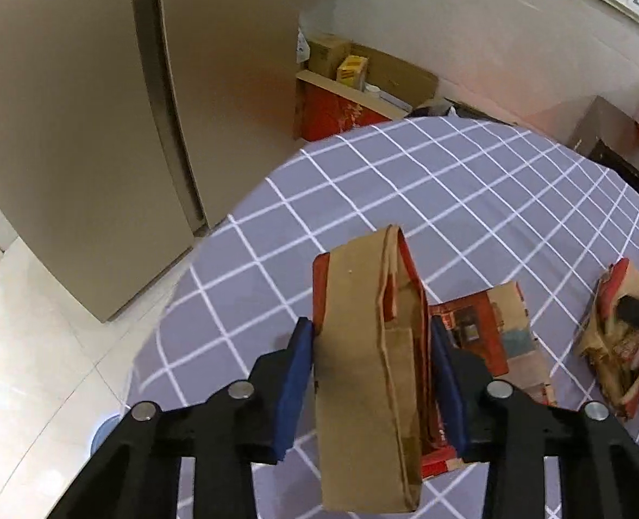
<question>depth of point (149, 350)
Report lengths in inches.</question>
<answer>About 6.8 in.</answer>
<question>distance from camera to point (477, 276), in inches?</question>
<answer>About 7.9 in.</answer>
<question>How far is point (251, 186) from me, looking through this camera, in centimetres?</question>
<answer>About 111.7 cm.</answer>
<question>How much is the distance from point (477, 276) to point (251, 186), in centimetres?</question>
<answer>About 101.1 cm.</answer>
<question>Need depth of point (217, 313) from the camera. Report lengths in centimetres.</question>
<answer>About 18.1 cm.</answer>
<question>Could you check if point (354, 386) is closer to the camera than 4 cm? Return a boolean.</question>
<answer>False</answer>
